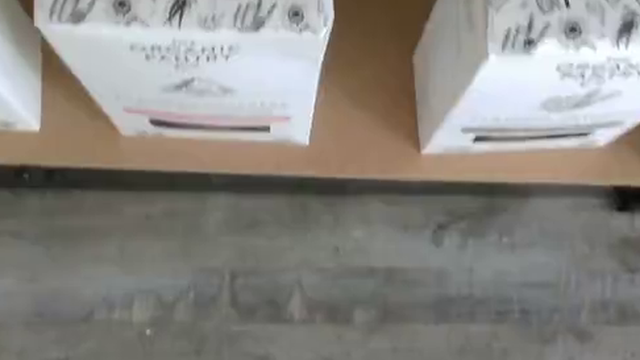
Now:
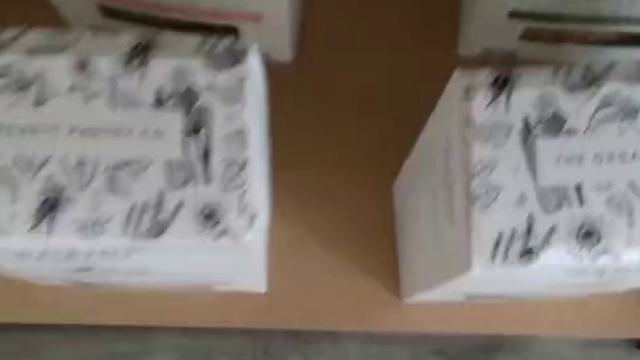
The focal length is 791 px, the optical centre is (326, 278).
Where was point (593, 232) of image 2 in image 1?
[576, 28]
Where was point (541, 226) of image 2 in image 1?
[539, 22]
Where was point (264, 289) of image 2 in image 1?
[307, 142]
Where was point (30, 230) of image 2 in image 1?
[166, 22]
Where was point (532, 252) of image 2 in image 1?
[533, 42]
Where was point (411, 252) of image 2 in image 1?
[431, 98]
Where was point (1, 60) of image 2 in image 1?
out of view
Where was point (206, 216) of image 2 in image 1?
[293, 14]
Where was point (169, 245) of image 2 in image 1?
[265, 39]
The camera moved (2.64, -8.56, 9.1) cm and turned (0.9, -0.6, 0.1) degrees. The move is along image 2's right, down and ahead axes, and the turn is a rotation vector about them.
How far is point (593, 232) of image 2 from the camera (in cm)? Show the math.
Match in image 1: (576, 28)
Lens distortion: small
With the camera's turn undone = (576, 28) rotated by (-0.9, 0.6, -0.1) degrees = (583, 40)
Shift in y = 40 − 232 = -192 px
Pixels from centre = 40 − 278 = -238 px
Depth = (focal length × move down − pixels from centre × move ahead) / shift = (791 × (-8.56) − (-238) × 9.1) / (-192) = (-6770.96 − (-2165.8)) / (-192) = -4605.16 / (-192) = 24.0 cm
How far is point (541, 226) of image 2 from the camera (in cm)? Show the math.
Match in image 1: (539, 22)
Lens distortion: small
With the camera's turn undone = (539, 22) rotated by (-0.9, 0.6, -0.1) degrees = (546, 35)
Shift in y = 35 − 226 = -191 px
Pixels from centre = 35 − 278 = -243 px
Depth = (focal length × move down − pixels from centre × move ahead) / shift = (791 × (-8.56) − (-243) × 9.1) / (-191) = (-6770.96 − (-2211.3)) / (-191) = -4559.66 / (-191) = 23.9 cm
